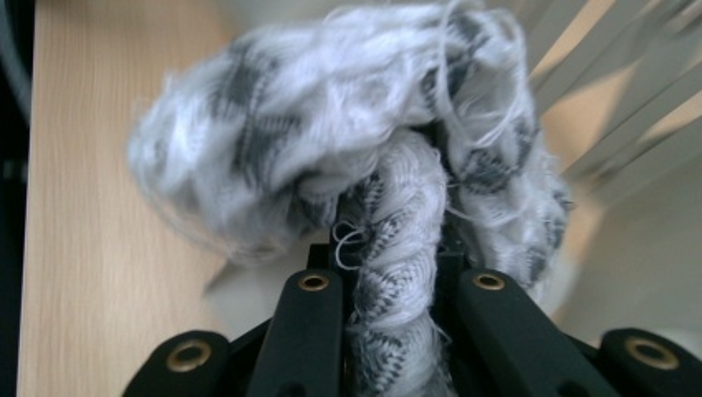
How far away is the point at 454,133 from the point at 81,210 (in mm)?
128

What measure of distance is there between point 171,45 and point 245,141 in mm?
144

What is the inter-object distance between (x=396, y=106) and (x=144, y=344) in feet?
0.341

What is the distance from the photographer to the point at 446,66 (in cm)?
6.9

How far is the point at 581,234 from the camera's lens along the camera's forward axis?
0.558 ft

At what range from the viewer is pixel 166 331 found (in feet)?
0.371

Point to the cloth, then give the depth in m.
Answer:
[348,149], 0.068 m

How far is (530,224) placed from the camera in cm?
8.2

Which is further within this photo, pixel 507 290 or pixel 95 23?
pixel 95 23

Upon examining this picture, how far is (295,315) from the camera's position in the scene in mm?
64

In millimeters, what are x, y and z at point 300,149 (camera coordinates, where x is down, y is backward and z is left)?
(-9, -66, 9)

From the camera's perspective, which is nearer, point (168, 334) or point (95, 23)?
point (168, 334)

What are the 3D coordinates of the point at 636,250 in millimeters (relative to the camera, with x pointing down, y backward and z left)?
(25, -172, -138)

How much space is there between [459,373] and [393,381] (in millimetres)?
14

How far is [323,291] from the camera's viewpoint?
0.229 feet

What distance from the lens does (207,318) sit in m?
0.118

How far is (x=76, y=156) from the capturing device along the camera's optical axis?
0.445ft

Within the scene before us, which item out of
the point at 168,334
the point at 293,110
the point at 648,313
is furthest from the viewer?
the point at 648,313
